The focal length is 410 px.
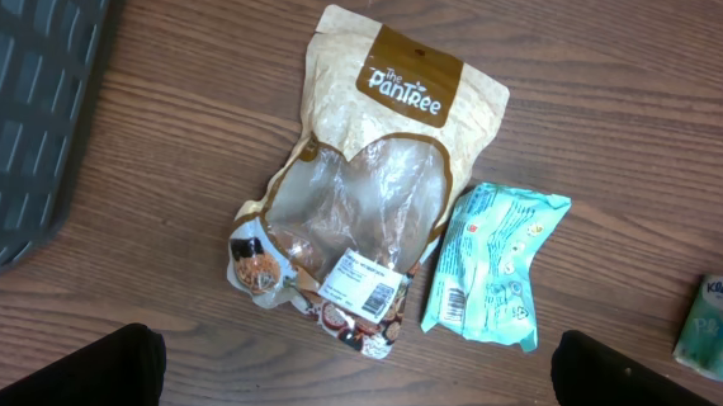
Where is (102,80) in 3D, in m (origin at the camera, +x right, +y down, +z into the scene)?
(-0.188, -0.089, 0.294)

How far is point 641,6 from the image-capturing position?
0.339 metres

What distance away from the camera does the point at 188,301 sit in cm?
29.9

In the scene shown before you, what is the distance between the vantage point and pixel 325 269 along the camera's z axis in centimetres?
27.9

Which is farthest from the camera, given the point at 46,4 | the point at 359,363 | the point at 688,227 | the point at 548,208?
the point at 688,227

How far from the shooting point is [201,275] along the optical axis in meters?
0.300

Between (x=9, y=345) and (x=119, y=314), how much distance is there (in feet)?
0.257

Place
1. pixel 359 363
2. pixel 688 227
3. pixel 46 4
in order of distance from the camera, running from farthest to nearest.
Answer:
pixel 688 227 > pixel 359 363 > pixel 46 4

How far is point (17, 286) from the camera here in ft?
0.942

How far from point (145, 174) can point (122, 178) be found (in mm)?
16

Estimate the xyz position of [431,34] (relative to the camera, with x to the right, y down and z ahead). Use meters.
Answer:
(0.055, -0.131, 0.321)

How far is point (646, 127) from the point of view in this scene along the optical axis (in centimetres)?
33.7

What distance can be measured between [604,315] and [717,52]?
0.238 metres

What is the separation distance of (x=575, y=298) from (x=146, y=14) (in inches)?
15.51

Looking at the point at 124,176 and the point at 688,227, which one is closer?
the point at 124,176

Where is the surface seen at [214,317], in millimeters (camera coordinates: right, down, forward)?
(-108, 84, 301)

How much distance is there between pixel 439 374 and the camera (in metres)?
0.316

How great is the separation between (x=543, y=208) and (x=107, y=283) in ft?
1.035

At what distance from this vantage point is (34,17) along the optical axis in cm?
19.4

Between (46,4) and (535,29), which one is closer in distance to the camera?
(46,4)

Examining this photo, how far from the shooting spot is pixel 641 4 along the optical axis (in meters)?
0.339

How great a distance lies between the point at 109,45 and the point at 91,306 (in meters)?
0.190

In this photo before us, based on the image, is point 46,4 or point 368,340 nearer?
point 46,4
